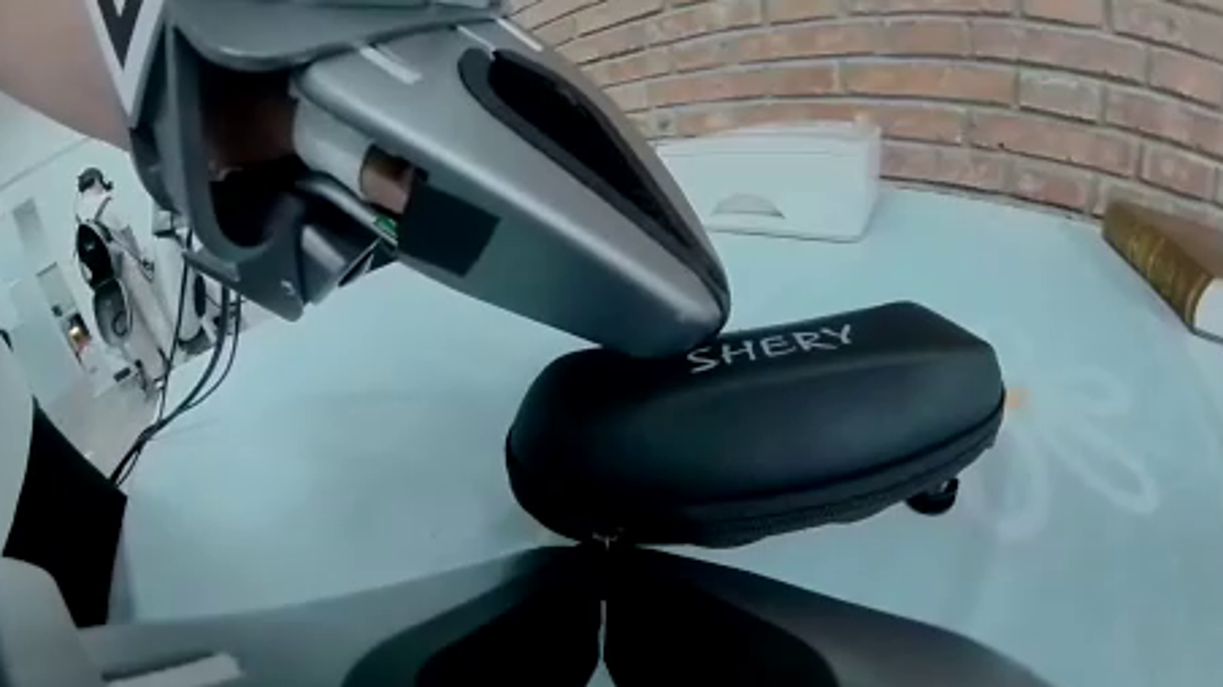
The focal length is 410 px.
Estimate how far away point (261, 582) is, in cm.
12.5
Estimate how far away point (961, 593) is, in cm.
8.9
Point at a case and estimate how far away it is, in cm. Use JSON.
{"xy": [786, 415], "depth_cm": 9.4}
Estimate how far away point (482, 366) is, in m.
0.24
